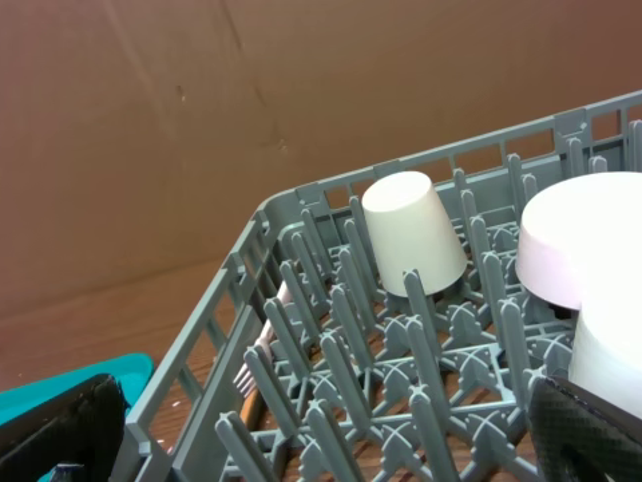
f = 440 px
1. Is the distance from the camera to point column 182, row 303 greater than the distance to point column 609, row 247? Reply YES or NO.
YES
2. What's the distance between point column 538, row 52 and point column 609, row 247? Report lengths in m.
about 0.364 metres
3. Estimate the camera's range to point column 538, row 52. Report lengths in m.
about 0.513 metres
4. Find the distance between point column 530, row 252 and the camera. Report lengths in m.
about 0.293 metres
